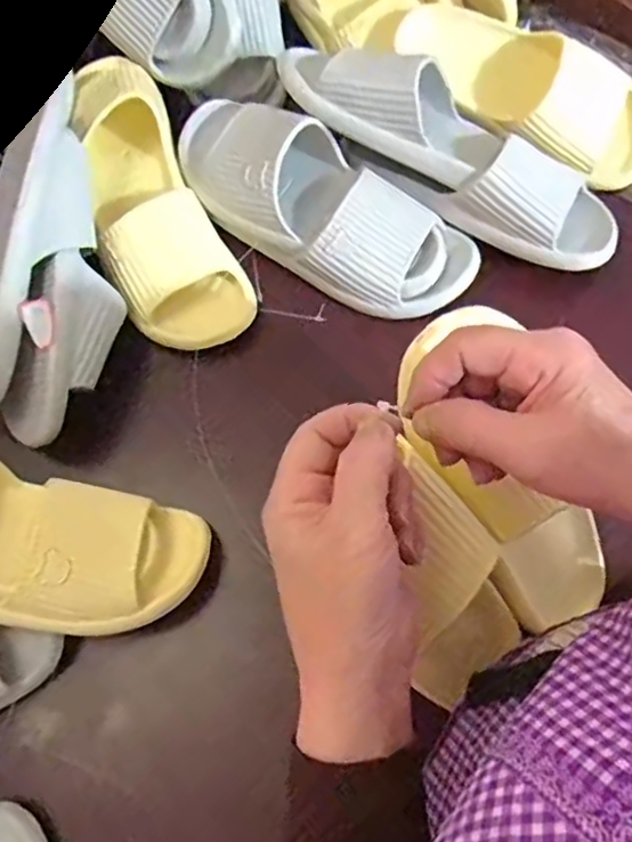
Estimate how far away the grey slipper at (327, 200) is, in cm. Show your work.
Edges: (192, 112), (443, 309)
Actual size across the line of sight ≈ 27.5 cm
Size in the image = √((443 - 192)² + (309 - 112)²) = 319 px
Focal length ≈ 670 px
Depth = focal length · actual size / size in the image = 670 · 27.5 / 319 = 57.8 cm
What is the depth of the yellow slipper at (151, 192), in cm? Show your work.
Edges: (83, 66), (217, 346)
Actual size across the line of sight ≈ 27.6 cm
Size in the image = √((217 - 83)² + (346 - 66)²) = 310 px
Depth = focal length · actual size / size in the image = 670 · 27.6 / 310 = 59.7 cm
